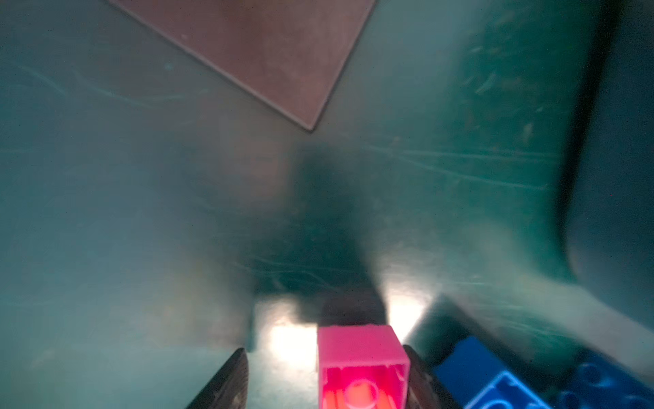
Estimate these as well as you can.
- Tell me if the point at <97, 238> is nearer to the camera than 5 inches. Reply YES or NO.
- YES
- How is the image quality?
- The image is soft and blurry, with bright glare reflecting off the surface.
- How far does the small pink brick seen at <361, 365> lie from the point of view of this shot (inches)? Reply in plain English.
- Depth: 3.2 inches.
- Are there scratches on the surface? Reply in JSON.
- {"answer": "yes"}
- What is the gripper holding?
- The gripper has a pink toy brick between its fingers.
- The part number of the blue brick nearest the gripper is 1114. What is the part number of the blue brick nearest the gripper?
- Part number 1114
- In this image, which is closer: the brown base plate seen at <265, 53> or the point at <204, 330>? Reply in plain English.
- The brown base plate seen at <265, 53> is the nearer one.
